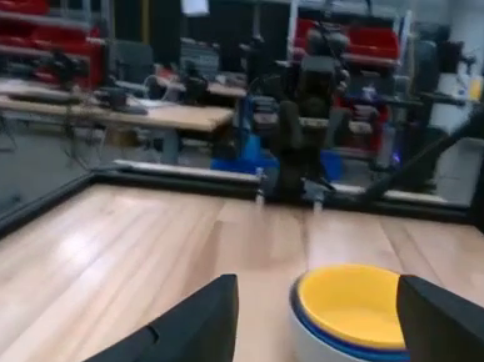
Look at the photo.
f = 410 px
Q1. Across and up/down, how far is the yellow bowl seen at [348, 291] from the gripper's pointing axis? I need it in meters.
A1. 0.050 meters right and 0.135 meters down

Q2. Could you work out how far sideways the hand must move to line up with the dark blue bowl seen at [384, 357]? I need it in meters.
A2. 0.062 meters right

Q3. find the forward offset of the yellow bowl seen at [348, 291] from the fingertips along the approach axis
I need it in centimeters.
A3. about 24.4 centimeters

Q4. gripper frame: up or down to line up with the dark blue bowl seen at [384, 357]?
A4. down

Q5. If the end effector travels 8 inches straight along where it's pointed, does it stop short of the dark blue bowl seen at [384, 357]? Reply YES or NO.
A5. NO

